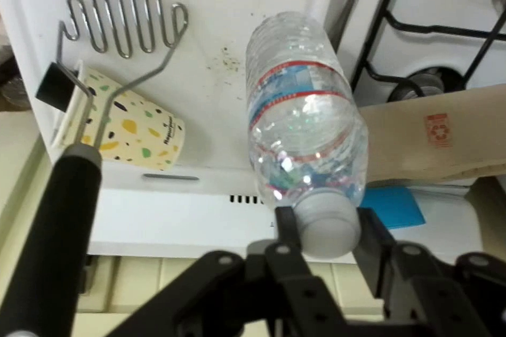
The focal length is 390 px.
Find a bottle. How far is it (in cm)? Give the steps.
Pixel: (306, 124)
Edge pixels: (249, 138), (367, 132)
Size in pixels = √((367 − 249)² + (138 − 132)²) = 118 px
Actual size ≈ 6.0 cm
Distance = focal length × actual size ÷ size in pixels = 390 × 6.0 ÷ 118 = 19.8 cm
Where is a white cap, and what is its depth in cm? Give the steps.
Pixel: (325, 211)
Edge pixels: (320, 189), (335, 257)
Size in pixels = √((335 − 320)² + (257 − 189)²) = 70 px
Actual size ≈ 2.9 cm
Distance = focal length × actual size ÷ size in pixels = 390 × 2.9 ÷ 70 = 16.2 cm
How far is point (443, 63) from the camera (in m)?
0.449
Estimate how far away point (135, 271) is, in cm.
53.8
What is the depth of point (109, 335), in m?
0.089
